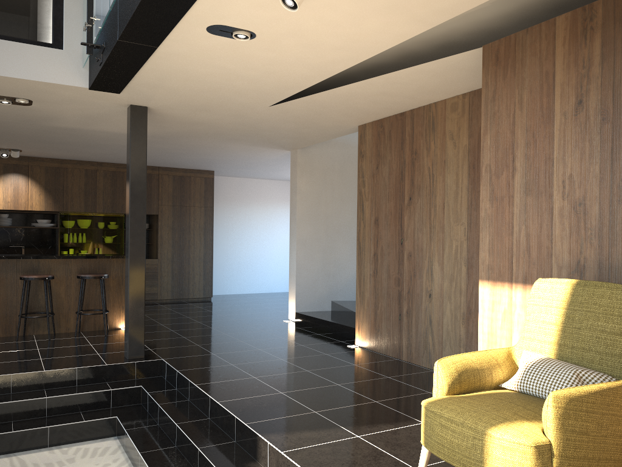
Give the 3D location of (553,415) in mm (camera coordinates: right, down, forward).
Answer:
(1016, 730, 2254)

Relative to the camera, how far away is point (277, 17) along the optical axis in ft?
11.2

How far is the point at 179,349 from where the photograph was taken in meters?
6.25

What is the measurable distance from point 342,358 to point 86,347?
9.80 ft

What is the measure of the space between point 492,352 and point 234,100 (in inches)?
142

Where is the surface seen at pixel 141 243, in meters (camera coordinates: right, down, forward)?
(-1.81, 0.03, 5.75)

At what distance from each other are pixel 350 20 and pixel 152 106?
3.03m

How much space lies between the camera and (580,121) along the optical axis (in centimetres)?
318

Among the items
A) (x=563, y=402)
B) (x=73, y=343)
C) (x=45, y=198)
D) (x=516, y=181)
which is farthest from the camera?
(x=45, y=198)

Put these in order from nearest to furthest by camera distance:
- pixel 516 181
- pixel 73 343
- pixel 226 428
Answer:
1. pixel 516 181
2. pixel 226 428
3. pixel 73 343

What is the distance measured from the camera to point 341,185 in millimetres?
8643

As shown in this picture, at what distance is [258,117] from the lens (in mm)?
6229

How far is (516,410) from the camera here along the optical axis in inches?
98.8

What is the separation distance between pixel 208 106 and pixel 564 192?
379 cm

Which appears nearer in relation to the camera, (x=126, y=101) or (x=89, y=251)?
(x=126, y=101)

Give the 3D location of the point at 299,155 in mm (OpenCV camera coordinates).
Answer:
(-185, -1335, 8416)

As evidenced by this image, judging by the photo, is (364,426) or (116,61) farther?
(116,61)

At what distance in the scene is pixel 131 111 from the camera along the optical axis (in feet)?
18.7

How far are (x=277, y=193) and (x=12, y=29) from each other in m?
18.0

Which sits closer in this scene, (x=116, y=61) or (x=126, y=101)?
(x=116, y=61)

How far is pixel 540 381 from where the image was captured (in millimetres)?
2749

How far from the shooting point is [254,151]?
8.63 m

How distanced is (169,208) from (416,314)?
6.63m
